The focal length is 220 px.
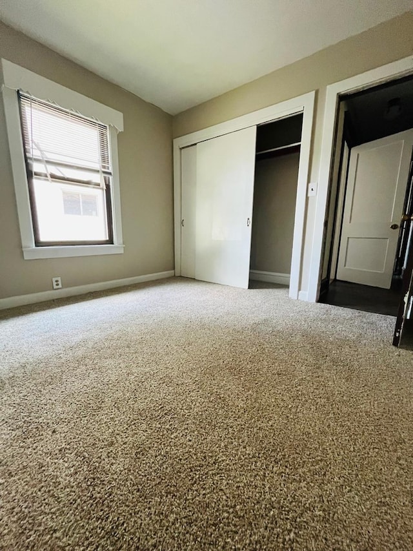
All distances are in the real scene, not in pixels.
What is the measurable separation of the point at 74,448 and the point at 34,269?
2.12 metres

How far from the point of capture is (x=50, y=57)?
214cm

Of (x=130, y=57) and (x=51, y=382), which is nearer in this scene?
(x=51, y=382)

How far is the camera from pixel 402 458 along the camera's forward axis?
29.1 inches

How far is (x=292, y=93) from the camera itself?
2.33 meters

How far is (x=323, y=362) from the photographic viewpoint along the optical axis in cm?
128

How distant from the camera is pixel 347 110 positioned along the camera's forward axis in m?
2.70

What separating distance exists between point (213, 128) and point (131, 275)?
2338 mm

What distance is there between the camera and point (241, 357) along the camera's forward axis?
1333 mm

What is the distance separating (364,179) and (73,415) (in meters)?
4.07

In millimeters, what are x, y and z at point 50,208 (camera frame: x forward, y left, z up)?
(2352, 1688, 717)

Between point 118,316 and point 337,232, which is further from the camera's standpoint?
point 337,232

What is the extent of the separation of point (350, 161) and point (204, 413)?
3917 millimetres

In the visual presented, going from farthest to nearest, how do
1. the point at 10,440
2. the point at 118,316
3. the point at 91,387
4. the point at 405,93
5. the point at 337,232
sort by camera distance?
1. the point at 337,232
2. the point at 405,93
3. the point at 118,316
4. the point at 91,387
5. the point at 10,440

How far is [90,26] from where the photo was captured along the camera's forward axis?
6.21ft

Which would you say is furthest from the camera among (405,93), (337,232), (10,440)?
(337,232)

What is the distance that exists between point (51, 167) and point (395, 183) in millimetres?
4124

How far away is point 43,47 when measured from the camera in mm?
2086

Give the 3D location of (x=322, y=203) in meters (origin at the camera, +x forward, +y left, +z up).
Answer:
(2.29, -1.22, 0.76)

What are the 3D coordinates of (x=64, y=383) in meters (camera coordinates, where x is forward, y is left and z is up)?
(1.09, 0.71, -0.54)

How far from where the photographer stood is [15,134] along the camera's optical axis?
2.03 meters

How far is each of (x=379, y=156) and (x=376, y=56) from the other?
1.41 meters

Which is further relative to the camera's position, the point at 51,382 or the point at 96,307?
the point at 96,307
